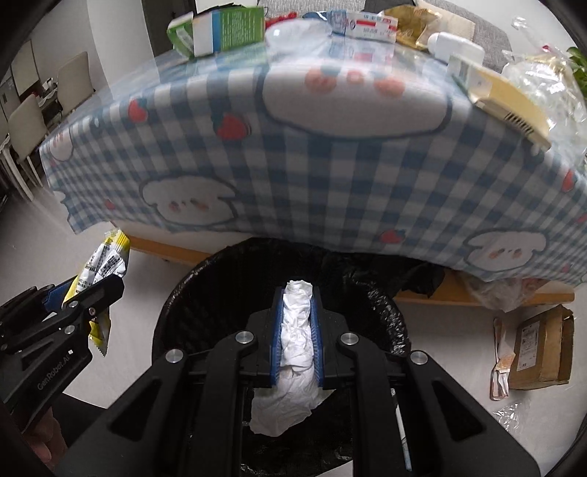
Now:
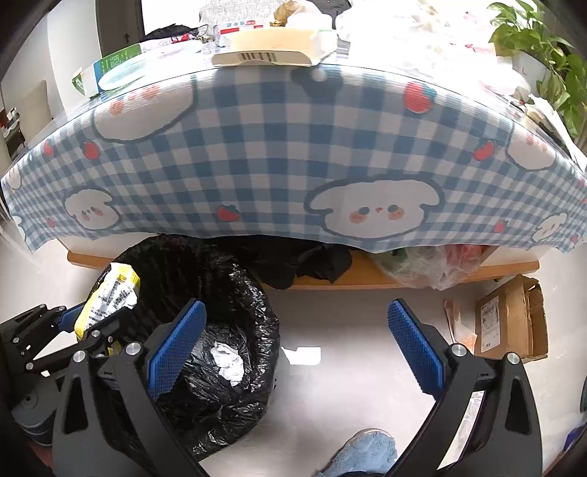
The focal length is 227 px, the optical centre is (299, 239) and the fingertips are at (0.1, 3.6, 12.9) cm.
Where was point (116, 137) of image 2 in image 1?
[300, 123]
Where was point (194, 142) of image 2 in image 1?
[410, 164]
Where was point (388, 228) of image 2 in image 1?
[506, 264]
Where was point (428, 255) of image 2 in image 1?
[510, 283]
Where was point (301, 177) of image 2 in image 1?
[478, 219]
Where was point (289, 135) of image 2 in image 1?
[492, 186]
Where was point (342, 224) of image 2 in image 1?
[481, 258]
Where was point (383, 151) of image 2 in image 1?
[537, 213]
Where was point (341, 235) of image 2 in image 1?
[473, 265]
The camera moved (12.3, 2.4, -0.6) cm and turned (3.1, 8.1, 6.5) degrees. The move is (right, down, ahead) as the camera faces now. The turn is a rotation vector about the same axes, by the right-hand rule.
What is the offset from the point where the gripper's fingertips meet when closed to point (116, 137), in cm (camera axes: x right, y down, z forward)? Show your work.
Match in image 1: (300, 123)
Lens distortion: too large to triangulate
Depth ≈ 12.4 cm
Right of the camera ≈ -14.7 cm
Down from the camera ≈ -8.2 cm
From the fingertips = (right, down, depth) - fingertips = (-14.7, -8.2, 12.4) - (0.1, 3.6, 12.9) = (-14.8, -11.8, -0.5) cm
If I closed now, would that point be between the fingertips? no
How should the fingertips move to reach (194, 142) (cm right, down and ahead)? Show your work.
Match in image 1: (410, 164)
Lens distortion: too large to triangulate
Depth ≈ 14.0 cm
Right of the camera ≈ -7.6 cm
Down from the camera ≈ -7.0 cm
From the fingertips = (right, down, depth) - fingertips = (-7.6, -7.0, 14.0) - (0.1, 3.6, 12.9) = (-7.7, -10.6, 1.1) cm
If I closed now, would that point be between the fingertips? no
